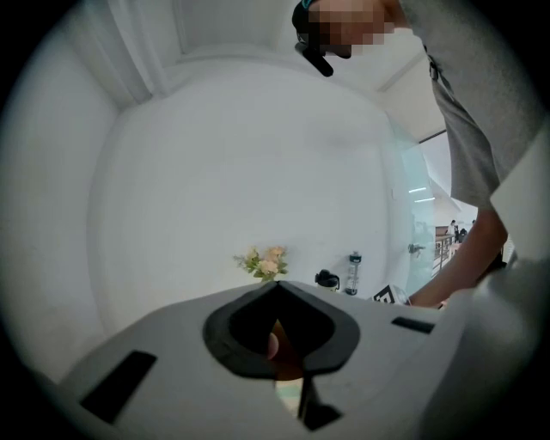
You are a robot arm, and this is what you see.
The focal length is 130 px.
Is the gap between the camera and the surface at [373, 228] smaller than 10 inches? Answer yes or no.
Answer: no
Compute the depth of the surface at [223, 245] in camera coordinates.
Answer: 57.0 centimetres
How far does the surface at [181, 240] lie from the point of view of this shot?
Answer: 53.0 centimetres
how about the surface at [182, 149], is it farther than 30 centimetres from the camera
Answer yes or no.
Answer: yes
